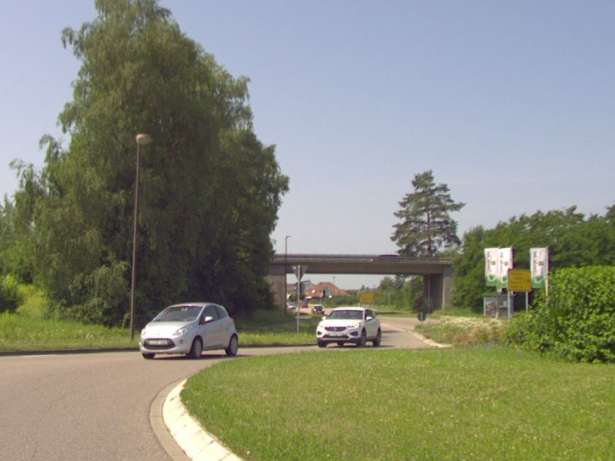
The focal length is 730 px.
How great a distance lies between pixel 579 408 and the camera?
756cm

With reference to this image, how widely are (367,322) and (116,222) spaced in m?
14.6

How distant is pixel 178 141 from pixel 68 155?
19.9 feet

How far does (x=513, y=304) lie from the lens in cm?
7624

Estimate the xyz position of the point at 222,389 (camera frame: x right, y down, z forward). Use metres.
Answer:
(-1.10, 1.98, 9.26)

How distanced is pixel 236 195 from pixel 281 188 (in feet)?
58.6

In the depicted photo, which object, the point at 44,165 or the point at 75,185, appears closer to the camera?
the point at 75,185

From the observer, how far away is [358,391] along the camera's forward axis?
9.03 m

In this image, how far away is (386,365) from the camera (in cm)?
1332

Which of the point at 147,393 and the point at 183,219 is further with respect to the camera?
the point at 183,219

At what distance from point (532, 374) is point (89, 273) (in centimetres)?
2918

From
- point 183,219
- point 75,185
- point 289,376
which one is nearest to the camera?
point 289,376

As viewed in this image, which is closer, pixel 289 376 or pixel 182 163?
pixel 289 376

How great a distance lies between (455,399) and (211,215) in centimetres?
3749

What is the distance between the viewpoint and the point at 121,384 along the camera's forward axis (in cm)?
1155

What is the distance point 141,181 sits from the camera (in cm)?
3538

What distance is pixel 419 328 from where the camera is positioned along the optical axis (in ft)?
165

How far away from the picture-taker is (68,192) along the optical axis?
39.0 m

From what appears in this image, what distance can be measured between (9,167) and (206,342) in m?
23.9

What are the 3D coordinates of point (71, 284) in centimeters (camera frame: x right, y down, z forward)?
(-1215, 270, 3615)

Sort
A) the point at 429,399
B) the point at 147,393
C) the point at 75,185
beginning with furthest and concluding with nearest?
the point at 75,185
the point at 147,393
the point at 429,399

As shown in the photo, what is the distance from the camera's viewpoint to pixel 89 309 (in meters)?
34.9

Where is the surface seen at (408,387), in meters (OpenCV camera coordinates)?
(1.27, 1.99, 9.73)
